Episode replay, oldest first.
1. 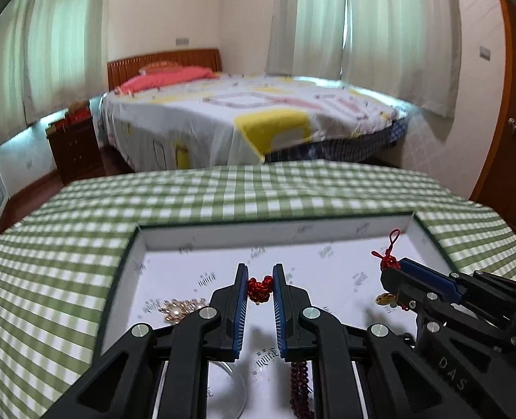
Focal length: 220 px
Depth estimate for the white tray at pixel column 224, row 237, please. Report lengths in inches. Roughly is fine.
9 inches
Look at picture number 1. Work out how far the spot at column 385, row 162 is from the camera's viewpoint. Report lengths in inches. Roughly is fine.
59 inches
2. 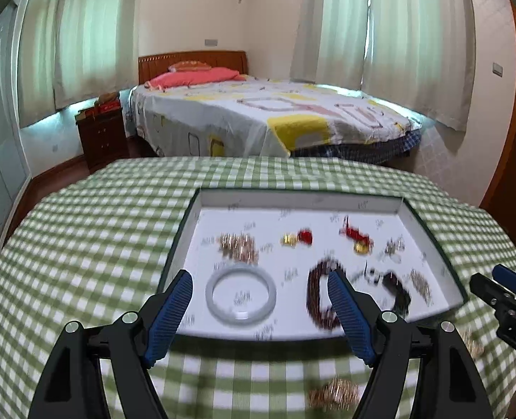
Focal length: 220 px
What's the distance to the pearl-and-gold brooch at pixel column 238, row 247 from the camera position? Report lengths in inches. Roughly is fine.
10 inches
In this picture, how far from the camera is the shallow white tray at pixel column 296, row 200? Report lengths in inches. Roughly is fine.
13 inches
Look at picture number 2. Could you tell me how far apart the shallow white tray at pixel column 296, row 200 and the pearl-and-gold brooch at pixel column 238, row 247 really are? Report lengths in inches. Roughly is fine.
5 inches
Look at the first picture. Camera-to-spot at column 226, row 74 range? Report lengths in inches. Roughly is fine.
85 inches
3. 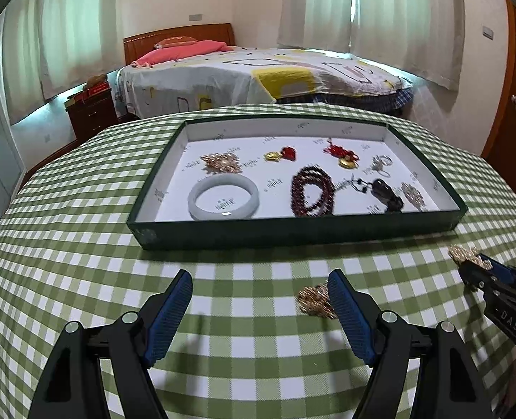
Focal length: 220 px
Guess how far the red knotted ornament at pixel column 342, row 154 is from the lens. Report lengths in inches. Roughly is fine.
11 inches
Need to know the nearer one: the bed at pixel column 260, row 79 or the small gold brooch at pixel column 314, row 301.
the small gold brooch
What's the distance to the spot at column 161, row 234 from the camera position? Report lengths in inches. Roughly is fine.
6 inches
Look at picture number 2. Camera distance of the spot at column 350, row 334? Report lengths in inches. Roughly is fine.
3 inches
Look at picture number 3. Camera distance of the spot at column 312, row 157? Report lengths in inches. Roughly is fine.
11 inches
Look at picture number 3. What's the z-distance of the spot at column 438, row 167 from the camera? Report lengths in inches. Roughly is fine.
11 inches
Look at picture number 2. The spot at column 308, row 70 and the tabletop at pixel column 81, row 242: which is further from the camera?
the spot at column 308, row 70
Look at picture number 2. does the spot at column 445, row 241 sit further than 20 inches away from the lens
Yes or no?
no
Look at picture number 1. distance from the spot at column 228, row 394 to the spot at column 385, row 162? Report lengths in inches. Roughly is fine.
71 inches
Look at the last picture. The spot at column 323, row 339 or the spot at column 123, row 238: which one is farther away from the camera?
the spot at column 123, row 238
